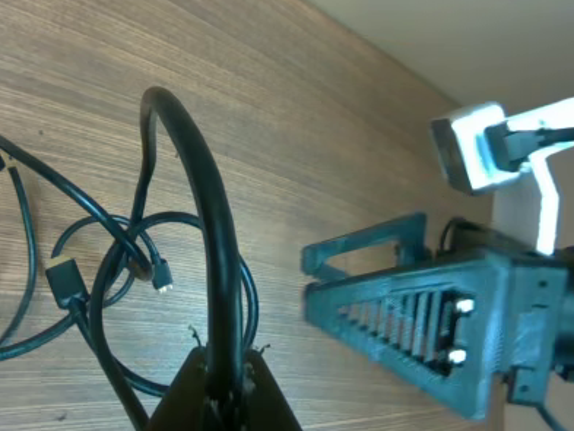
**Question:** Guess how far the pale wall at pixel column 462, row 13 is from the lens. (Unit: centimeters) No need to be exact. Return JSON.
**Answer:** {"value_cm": 62}

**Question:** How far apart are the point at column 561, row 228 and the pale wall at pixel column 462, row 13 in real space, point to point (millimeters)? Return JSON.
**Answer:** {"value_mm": 461}

